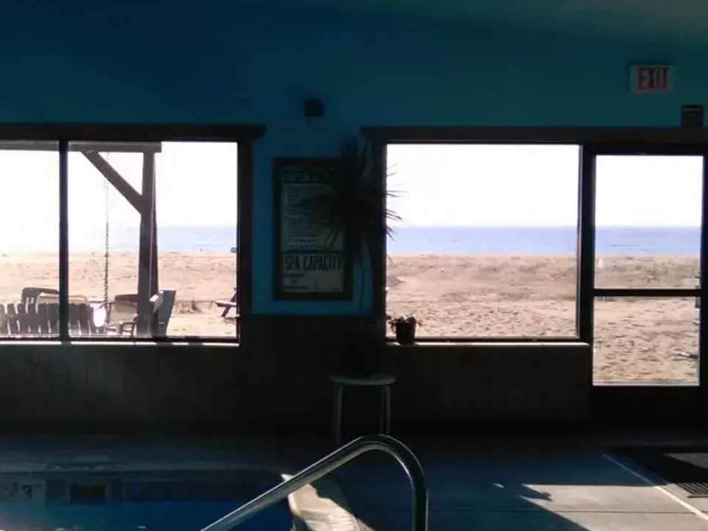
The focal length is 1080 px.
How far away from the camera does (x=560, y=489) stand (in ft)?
19.5

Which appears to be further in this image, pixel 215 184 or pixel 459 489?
pixel 215 184

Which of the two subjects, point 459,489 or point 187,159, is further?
point 187,159

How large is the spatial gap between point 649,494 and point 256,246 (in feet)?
9.80

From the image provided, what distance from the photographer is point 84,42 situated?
717 cm

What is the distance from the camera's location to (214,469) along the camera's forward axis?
19.9 feet

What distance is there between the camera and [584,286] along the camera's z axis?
7603 mm

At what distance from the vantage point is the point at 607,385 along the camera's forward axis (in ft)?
25.2

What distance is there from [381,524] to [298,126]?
3.09 m

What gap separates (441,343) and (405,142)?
1401mm

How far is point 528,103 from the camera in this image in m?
7.46

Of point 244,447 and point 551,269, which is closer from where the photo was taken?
point 244,447

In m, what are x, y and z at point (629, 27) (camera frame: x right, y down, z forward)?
(1.74, -1.51, 7.04)

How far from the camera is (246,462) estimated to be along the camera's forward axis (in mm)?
6277

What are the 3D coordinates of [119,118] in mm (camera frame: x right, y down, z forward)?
(-1579, -990, 7215)

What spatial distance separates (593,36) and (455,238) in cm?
276

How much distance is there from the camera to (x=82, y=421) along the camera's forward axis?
23.6 ft

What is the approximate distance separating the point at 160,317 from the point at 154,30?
6.43 feet

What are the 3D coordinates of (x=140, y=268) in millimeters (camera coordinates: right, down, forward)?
(-1532, 18, 7655)

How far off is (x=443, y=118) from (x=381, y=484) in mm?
2676

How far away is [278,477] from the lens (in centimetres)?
599
